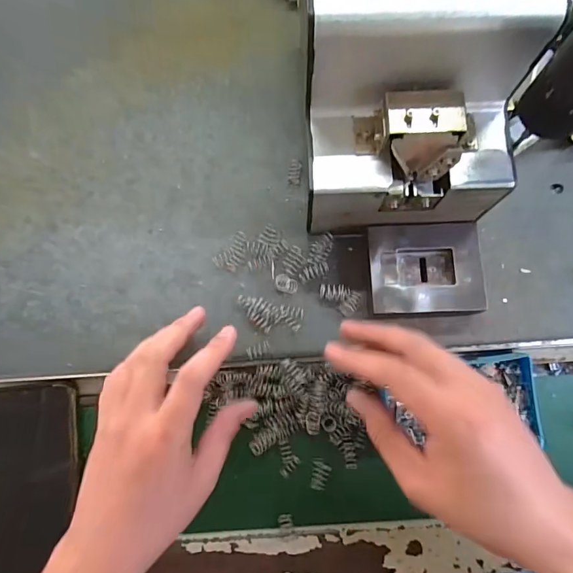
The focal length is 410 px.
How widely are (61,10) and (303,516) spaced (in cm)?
49.2

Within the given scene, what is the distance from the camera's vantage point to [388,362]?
0.224 meters

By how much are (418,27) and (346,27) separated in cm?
3.6

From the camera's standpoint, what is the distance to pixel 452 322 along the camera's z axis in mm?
314

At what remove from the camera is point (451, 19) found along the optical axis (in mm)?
203

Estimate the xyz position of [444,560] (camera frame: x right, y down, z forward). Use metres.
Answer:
(0.119, 0.206, 0.312)

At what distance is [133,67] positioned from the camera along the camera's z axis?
37.1 cm

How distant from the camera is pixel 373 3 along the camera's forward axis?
0.203 metres

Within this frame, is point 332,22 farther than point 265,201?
No

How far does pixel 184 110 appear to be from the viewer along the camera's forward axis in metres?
0.357

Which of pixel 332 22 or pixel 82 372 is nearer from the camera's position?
pixel 332 22

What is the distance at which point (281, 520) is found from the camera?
12.58 inches

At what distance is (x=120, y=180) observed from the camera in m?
0.348

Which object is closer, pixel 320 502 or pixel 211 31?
pixel 320 502

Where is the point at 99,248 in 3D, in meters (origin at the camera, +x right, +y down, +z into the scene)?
(-0.151, -0.031, 0.334)

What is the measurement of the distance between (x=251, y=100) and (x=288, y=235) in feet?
0.416

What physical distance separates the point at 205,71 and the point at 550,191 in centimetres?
30.8

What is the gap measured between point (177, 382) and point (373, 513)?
192 millimetres

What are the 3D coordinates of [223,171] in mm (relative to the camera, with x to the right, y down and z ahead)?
(-53, -96, 345)

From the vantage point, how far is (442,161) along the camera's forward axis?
0.245 meters

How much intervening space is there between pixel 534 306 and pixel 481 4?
215 millimetres

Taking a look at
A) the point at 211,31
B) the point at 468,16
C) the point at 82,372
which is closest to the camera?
the point at 468,16

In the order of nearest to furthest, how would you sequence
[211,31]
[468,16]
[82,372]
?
[468,16] < [82,372] < [211,31]
